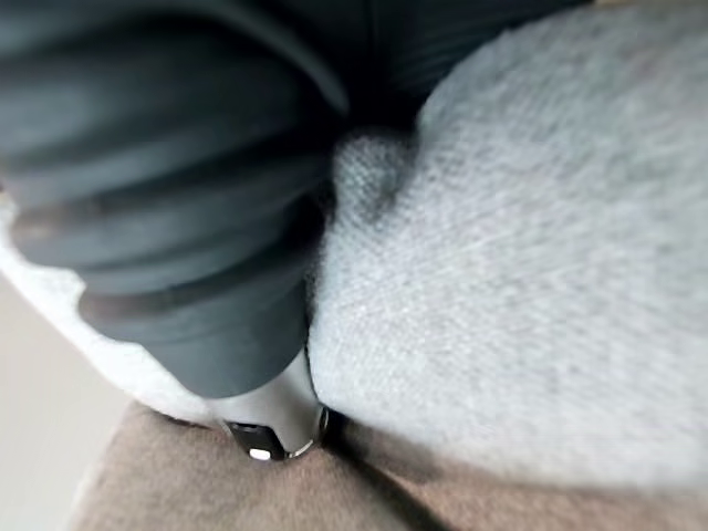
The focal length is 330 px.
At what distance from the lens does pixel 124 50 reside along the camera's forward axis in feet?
0.11

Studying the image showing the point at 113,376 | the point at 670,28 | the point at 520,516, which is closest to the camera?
the point at 670,28

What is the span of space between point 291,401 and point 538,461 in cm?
5.0

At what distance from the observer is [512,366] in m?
0.06

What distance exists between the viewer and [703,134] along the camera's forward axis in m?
0.04

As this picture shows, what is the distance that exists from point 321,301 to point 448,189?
1.25 inches

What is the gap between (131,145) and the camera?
0.04 metres

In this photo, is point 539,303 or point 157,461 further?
point 157,461

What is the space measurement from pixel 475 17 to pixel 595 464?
71mm

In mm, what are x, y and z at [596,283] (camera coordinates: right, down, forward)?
(34, 1, 46)

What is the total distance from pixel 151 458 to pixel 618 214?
0.13 meters

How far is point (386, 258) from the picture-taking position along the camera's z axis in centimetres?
6.0

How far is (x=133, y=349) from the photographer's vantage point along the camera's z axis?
0.09 meters

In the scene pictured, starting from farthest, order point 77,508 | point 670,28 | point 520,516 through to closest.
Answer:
point 77,508 → point 520,516 → point 670,28

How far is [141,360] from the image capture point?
0.09 m

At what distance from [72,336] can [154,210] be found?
0.07 meters

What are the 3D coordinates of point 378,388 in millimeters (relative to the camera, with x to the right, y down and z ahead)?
(7, 23, 69)

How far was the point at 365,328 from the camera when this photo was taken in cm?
6.6

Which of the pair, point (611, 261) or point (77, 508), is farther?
point (77, 508)

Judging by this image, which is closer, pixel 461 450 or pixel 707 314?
pixel 707 314

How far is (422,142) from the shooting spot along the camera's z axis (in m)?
0.06

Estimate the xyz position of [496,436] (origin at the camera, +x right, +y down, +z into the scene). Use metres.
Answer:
(0.029, 0.030, 0.063)
